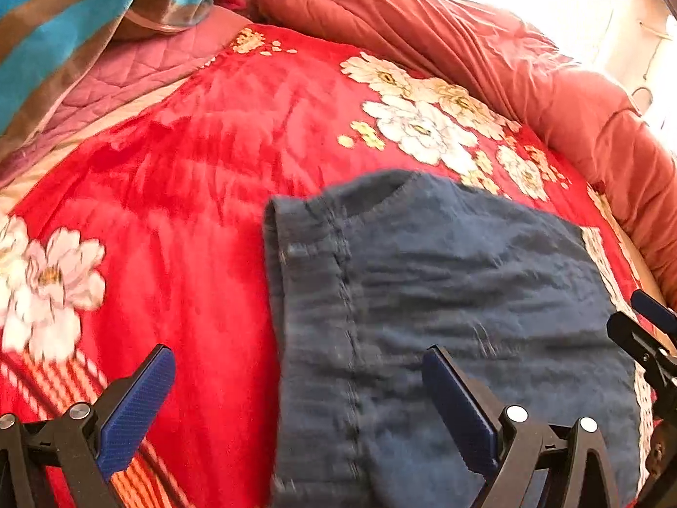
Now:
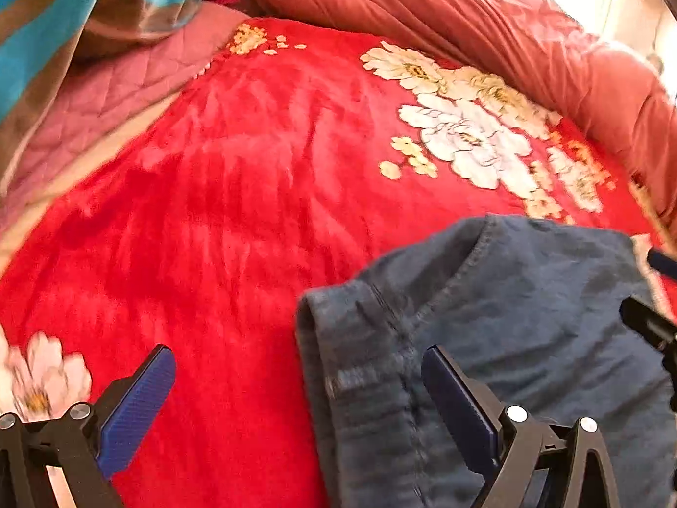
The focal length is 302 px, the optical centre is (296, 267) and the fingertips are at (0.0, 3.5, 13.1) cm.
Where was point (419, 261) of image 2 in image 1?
[353, 186]
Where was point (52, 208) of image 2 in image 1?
[86, 143]
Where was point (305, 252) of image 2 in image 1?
[275, 183]
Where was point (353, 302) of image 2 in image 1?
[303, 203]
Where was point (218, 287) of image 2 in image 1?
[209, 198]
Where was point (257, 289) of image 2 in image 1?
[237, 201]
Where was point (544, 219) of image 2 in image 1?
[476, 187]
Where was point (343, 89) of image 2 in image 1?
[319, 85]
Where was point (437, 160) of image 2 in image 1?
[387, 139]
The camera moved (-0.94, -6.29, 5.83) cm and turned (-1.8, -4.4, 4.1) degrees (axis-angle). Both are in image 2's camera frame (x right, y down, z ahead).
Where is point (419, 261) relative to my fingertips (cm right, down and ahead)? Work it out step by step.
In image 1: (353, 186)
Lens distortion: small
Corrected for the turn = (353, 186) rotated by (1.8, 4.4, -4.1) degrees = (372, 169)
Shift in y = 169 - 261 = -92 px
Pixels from centre = 169 - 267 = -98 px
Depth = (focal length × move down - pixels from centre × move ahead) / shift = (302 × (-6.29) - (-98) × 5.83) / (-92) = (-1899.58 - (-571.34)) / (-92) = -1328.24 / (-92) = 14.4 cm
Right of the camera ≈ 6.2 cm
Down from the camera ≈ -0.3 cm
From the fingertips = (right, down, depth) - fingertips = (6.2, -0.3, 14.4) - (0.0, 3.5, 13.1) = (6.2, -3.8, 1.3) cm
Between the fingers? no
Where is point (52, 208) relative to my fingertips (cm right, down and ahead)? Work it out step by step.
In image 1: (86, 143)
Lens distortion: too large to triangulate
Depth by eye ≈ 15.8 cm
Right of the camera ≈ -17.2 cm
Down from the camera ≈ -4.2 cm
From the fingertips = (right, down, depth) - fingertips = (-17.2, -4.2, 15.8) - (0.0, 3.5, 13.1) = (-17.2, -7.7, 2.7) cm
Between the fingers? no
